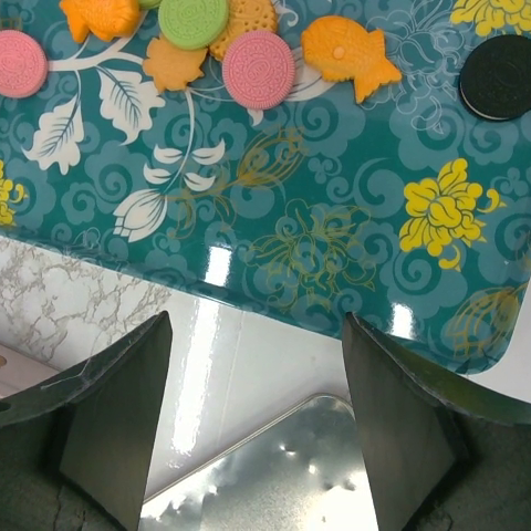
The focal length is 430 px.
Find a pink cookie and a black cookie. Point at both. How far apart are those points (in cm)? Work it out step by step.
Pink cookie: pixel (258, 63), depth ~ 25.8 cm
Black cookie: pixel (507, 74), depth ~ 23.7 cm
Gap in the image plane ~ 13.9 cm
Depth gap = 25.8 - 23.7 = 2.1 cm
Distance = sqrt(gap in the image plane**2 + depth gap**2) = sqrt(13.9**2 + 2.1**2) = 14.1 cm
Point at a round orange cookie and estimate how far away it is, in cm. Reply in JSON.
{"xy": [251, 16], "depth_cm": 26.2}
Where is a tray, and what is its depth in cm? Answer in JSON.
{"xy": [282, 212], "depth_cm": 27.2}
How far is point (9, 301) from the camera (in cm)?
31.7
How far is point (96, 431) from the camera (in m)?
0.08
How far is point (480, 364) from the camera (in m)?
0.24
